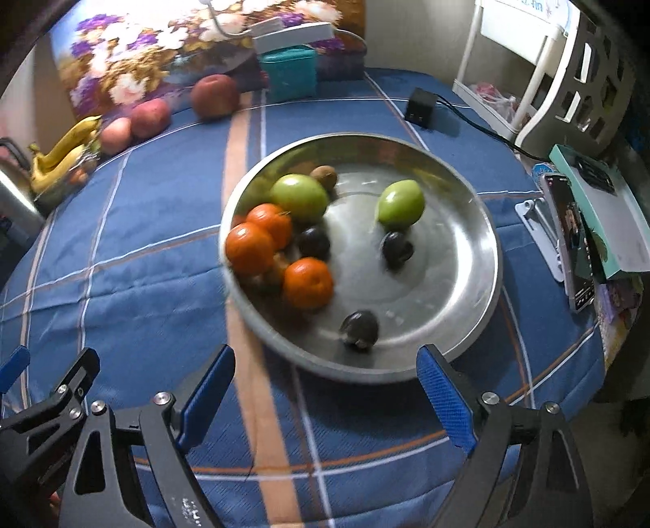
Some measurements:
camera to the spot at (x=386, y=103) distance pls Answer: about 31.4 centimetres
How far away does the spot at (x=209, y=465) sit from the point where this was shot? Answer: about 13.8 centimetres
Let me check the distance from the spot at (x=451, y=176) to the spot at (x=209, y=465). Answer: about 33.6 centimetres
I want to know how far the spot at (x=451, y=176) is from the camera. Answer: about 21.1 centimetres
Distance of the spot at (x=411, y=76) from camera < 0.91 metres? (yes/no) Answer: yes
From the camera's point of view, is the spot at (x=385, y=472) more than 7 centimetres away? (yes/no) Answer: yes
